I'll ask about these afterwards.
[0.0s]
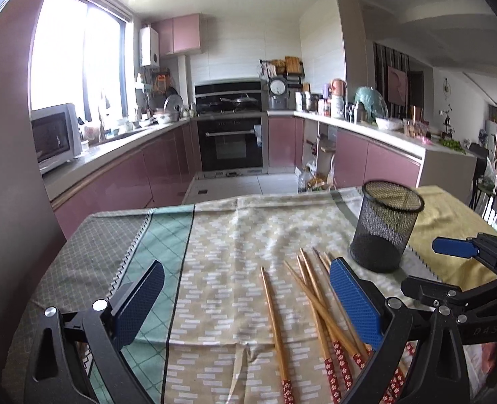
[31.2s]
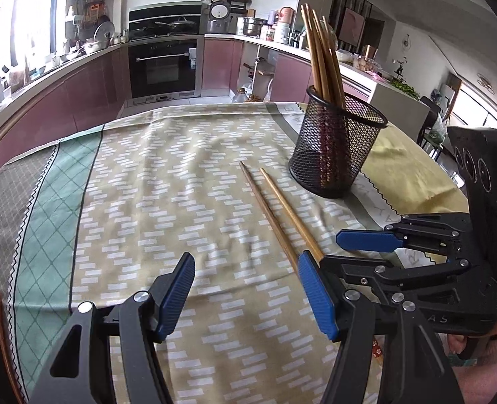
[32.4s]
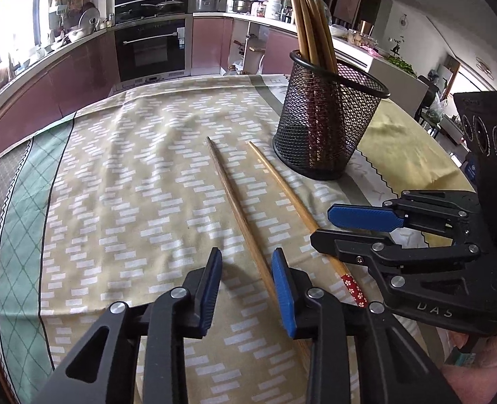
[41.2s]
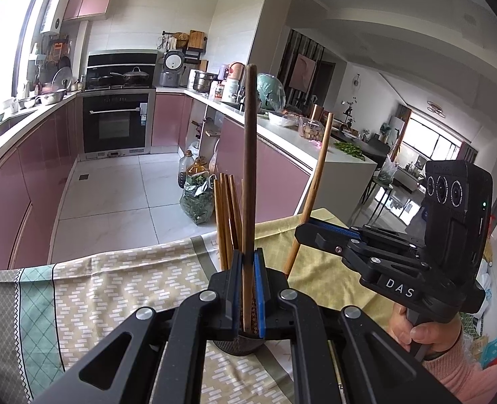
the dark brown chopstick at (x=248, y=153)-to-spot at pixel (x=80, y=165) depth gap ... 5.3 ft
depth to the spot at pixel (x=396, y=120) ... 17.4 ft
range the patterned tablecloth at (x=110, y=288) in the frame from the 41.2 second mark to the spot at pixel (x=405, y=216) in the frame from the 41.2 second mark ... 14.6 ft
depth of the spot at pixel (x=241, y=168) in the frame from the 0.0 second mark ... 8.5 ft
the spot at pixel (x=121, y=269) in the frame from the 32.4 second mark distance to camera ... 0.4 ft
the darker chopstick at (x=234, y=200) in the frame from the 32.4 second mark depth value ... 0.5 ft
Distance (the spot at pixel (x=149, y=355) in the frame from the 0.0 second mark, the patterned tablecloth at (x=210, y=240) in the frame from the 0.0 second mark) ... 0.6 ft
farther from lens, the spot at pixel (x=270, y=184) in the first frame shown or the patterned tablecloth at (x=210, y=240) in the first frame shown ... The spot at pixel (x=270, y=184) in the first frame shown
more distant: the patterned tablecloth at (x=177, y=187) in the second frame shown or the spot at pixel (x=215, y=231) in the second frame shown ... The patterned tablecloth at (x=177, y=187) in the second frame shown
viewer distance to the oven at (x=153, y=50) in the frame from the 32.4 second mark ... 5.2 ft
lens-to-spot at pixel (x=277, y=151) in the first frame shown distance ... 8.2 ft
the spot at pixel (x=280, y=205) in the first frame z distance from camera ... 1.3 ft
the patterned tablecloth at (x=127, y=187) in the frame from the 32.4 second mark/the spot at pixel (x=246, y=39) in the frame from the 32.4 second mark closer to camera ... The patterned tablecloth at (x=127, y=187) in the frame from the 32.4 second mark
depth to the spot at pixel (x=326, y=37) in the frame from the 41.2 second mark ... 8.8 ft
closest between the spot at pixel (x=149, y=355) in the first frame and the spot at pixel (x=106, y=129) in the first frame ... The spot at pixel (x=149, y=355) in the first frame
